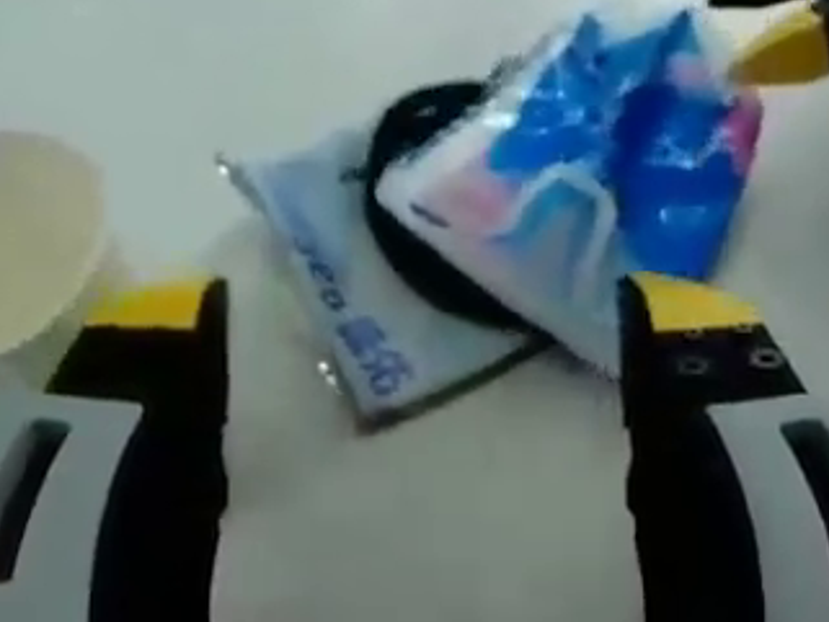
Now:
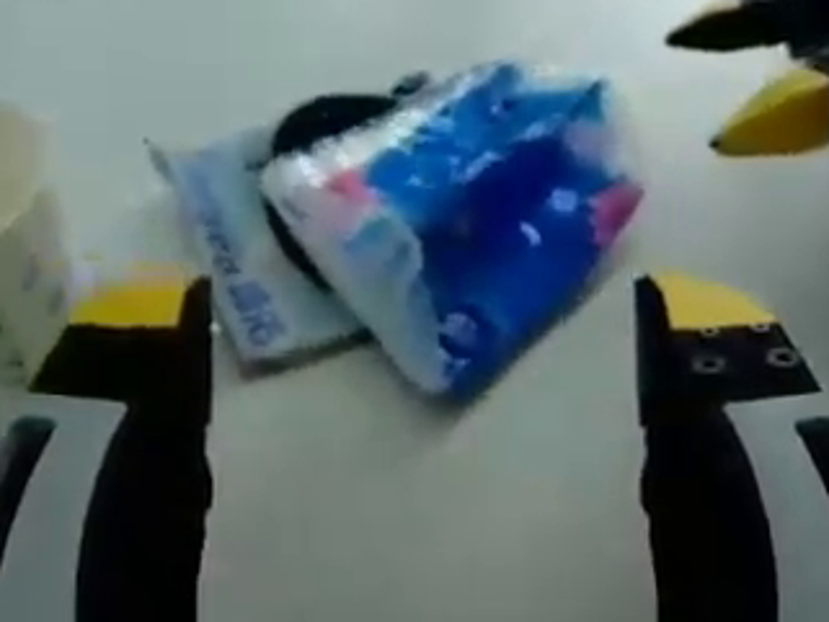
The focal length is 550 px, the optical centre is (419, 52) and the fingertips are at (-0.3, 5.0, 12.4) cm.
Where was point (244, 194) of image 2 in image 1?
[343, 211]
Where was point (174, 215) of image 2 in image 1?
[265, 244]
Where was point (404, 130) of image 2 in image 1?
[511, 107]
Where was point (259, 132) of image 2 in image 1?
[355, 136]
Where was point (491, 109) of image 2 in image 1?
[586, 67]
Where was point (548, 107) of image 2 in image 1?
[637, 53]
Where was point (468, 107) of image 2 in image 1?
[565, 67]
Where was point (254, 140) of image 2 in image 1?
[351, 145]
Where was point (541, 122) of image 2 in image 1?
[633, 73]
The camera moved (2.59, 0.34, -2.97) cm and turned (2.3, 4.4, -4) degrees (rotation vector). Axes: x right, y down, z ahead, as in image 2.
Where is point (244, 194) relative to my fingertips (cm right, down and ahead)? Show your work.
Same point in image 1: (343, 211)
Lens distortion: too large to triangulate
Depth ≈ 22.1 cm
Right of the camera ≈ -7.5 cm
Down from the camera ≈ 6.1 cm
From the fingertips = (right, down, depth) − fingertips = (-7.5, 6.1, 22.1) − (-0.3, 5.0, 12.4) = (-7.2, 1.1, 9.7) cm
Would the fingertips close on that exact spot? no
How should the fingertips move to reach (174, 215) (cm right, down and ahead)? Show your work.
Same point in image 1: (265, 244)
Lens distortion: too large to triangulate
Depth ≈ 21.6 cm
Right of the camera ≈ -10.7 cm
Down from the camera ≈ 7.2 cm
From the fingertips = (right, down, depth) − fingertips = (-10.7, 7.2, 21.6) − (-0.3, 5.0, 12.4) = (-10.4, 2.2, 9.2) cm
Would the fingertips close on that exact spot? no
